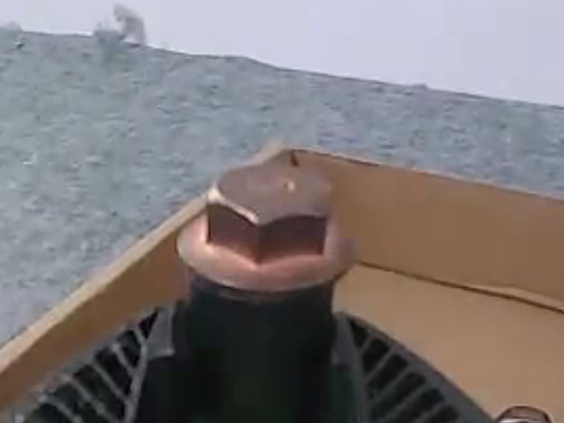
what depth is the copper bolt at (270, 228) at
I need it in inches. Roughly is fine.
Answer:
about 4 in
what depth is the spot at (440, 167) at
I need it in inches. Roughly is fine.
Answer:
about 15 in
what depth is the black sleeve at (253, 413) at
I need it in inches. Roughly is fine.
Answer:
about 4 in
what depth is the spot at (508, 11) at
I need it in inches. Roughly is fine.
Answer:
about 16 in
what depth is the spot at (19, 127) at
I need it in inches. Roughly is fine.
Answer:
about 18 in
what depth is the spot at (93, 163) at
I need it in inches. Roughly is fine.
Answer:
about 16 in
